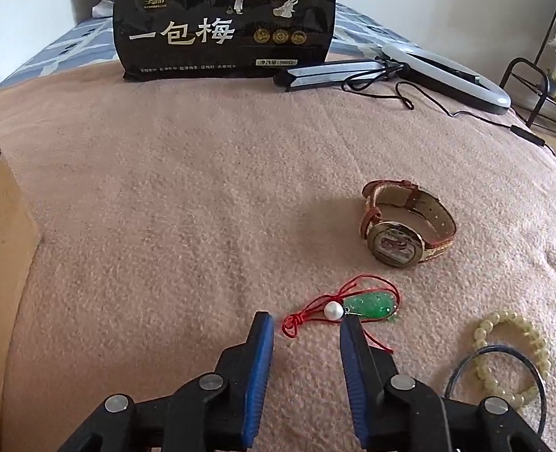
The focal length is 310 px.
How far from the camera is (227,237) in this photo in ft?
0.547

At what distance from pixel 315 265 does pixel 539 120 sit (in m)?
2.356

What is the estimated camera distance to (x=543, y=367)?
12.1 centimetres

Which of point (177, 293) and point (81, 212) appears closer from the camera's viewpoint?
point (177, 293)

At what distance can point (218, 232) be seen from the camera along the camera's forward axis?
169 millimetres

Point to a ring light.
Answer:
[446, 70]

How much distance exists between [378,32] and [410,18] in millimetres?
844

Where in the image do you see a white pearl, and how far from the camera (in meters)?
(333, 311), 0.139 meters

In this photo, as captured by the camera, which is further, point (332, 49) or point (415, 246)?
point (332, 49)

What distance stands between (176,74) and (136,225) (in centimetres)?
22.3

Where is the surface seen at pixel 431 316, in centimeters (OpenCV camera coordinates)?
(7.9, 4.6, 14.5)

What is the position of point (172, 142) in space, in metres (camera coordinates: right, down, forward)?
(-0.080, -0.063, 0.223)

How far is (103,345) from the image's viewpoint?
0.118m

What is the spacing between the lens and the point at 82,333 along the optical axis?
120 mm

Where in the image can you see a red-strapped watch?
(401, 230)

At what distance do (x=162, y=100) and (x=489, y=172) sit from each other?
0.326m

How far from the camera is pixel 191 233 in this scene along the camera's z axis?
6.55 inches

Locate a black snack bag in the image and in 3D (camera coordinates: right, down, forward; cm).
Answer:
[227,18], at (-5.6, -21.3, 27.1)

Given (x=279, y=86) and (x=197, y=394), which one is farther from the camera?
(x=279, y=86)

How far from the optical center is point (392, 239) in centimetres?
16.3

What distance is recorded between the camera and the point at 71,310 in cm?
12.6
